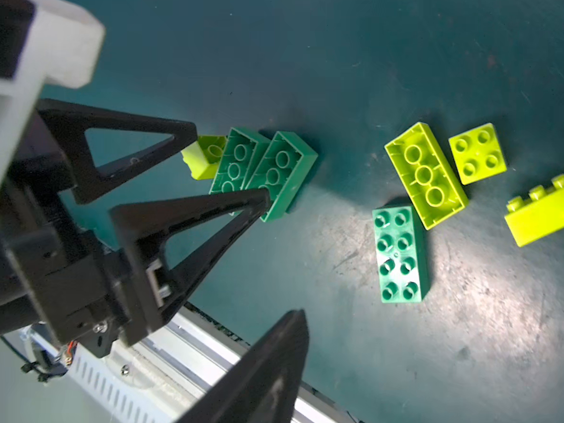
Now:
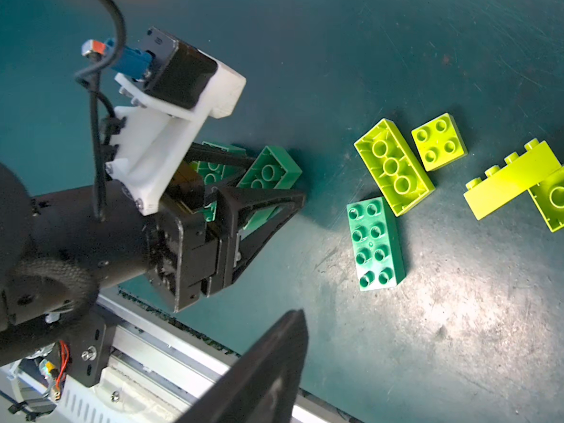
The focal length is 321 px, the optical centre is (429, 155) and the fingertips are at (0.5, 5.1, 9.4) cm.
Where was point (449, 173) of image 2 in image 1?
[485, 186]
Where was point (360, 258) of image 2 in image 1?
[384, 269]
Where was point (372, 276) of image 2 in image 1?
[396, 288]
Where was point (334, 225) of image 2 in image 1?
[356, 226]
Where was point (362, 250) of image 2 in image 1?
[387, 261]
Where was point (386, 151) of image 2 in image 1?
[420, 157]
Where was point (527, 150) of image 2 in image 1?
out of view
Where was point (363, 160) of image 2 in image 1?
[393, 164]
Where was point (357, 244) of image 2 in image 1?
[381, 254]
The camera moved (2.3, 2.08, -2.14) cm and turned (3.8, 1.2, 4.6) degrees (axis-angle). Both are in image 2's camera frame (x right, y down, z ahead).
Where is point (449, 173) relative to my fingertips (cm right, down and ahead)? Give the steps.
In image 1: (485, 186)
Lens distortion: small
Corrected for the turn = (485, 186) rotated by (-3.8, -1.2, -4.6) degrees = (482, 203)
Shift in x = 482 − 449 = 33 px
Pixels from centre = 482 − 429 = 53 px
Depth = (focal length × move right − pixels from centre × move ahead) ÷ shift = (321 × 2.3 − 53 × (-2.14)) ÷ 33 = (738.3 − (-113.42)) ÷ 33 = 851.72 ÷ 33 = 25.8 cm
Right of the camera = (x − centre x) × depth ÷ focal length = (449 − 429) × 25.8 ÷ 321 = 1.6 cm
Down from the camera = (y − centre y) × depth ÷ focal length = (173 − 155) × 25.8 ÷ 321 = 1.4 cm
Offset = (right, down, depth) − fingertips = (1.6, 1.4, 25.8) − (0.5, 5.1, 9.4) = (1.1, -3.7, 16.4) cm
Between the fingers? no
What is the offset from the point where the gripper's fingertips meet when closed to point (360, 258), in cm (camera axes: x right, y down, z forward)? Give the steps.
In image 1: (384, 269)
Lens distortion: small
Corrected for the turn = (384, 269) rotated by (-3.8, -1.2, -4.6) degrees = (386, 298)
Shift in y = 298 − 258 = 40 px
Pixels from centre = 298 − 155 = 143 px
Depth = (focal length × move down − pixels from centre × move ahead) ÷ shift = (321 × 2.08 − 143 × (-2.14)) ÷ 40 = (667.68 − (-306.02)) ÷ 40 = 973.7 ÷ 40 = 24.3 cm
Right of the camera ≈ -5.3 cm
Down from the camera ≈ 7.3 cm
Offset = (right, down, depth) − fingertips = (-5.3, 7.3, 24.3) − (0.5, 5.1, 9.4) = (-5.8, 2.2, 14.9) cm
Between the fingers? no
